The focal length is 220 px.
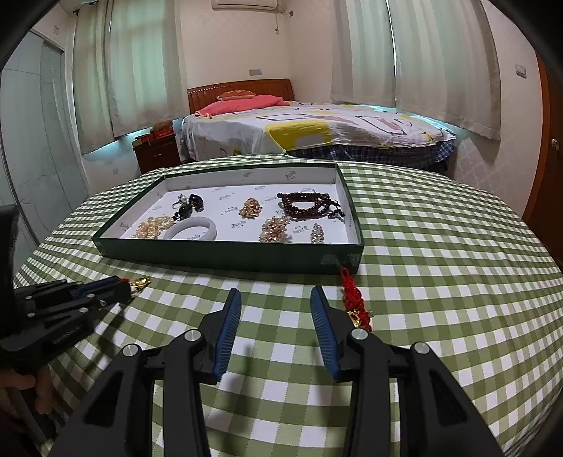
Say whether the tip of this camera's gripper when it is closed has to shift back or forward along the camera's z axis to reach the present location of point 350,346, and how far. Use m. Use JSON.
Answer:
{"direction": "back", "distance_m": 0.059}

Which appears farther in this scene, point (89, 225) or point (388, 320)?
point (89, 225)

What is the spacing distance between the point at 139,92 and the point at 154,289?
99.96 inches

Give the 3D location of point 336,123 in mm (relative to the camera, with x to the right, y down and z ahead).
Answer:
(207, -392, 620)

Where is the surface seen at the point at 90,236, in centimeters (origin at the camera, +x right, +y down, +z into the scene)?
(-34.3, -0.9, 29.5)

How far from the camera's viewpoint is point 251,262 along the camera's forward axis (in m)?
0.190

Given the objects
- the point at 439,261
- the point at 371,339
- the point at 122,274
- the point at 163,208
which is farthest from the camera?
the point at 163,208

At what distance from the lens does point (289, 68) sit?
88.48 inches

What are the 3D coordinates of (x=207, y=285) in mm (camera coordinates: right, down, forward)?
(-62, 41, 189)

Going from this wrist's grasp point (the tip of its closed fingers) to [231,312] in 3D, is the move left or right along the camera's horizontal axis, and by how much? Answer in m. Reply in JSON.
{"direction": "left", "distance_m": 0.021}

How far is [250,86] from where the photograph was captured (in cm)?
217.7

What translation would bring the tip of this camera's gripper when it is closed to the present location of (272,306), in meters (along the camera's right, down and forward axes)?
(-0.003, 0.016, 0.038)

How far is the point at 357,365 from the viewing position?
61 mm

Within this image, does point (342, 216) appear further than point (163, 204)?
No

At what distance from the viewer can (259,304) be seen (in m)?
0.170

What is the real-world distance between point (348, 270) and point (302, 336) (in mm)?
72

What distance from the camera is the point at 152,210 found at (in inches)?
13.14

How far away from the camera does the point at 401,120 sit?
972mm

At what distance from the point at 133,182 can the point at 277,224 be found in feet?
1.674

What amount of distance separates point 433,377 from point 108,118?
2.687 meters

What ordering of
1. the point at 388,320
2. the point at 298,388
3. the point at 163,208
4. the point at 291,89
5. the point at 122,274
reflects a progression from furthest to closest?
the point at 291,89 > the point at 163,208 > the point at 122,274 > the point at 388,320 > the point at 298,388

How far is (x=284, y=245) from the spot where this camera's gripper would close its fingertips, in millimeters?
55

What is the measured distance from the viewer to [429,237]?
215 mm

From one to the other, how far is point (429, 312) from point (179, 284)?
0.230 m

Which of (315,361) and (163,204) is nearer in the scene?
(315,361)

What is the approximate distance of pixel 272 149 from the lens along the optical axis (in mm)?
564

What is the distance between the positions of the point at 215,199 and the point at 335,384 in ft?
0.994
